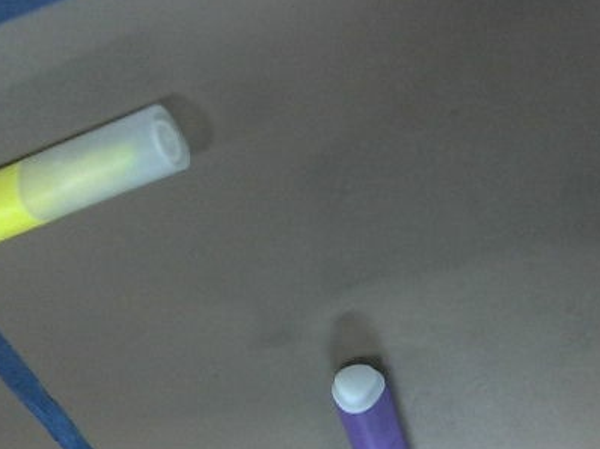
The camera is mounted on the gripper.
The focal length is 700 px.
closest to cam between the point at x=36, y=407 and the point at x=573, y=259?
the point at x=573, y=259
Range to the point at x=30, y=390? Roughly is fine.
21 centimetres
Judge whether the point at x=0, y=406 lies more than 40 centimetres away from the camera.
no
How far from the camera would you say the point at x=175, y=439 is? Roughly is fine.
22 centimetres
Give me the range from the camera to the point at x=160, y=26. Roughly is fine.
15 centimetres
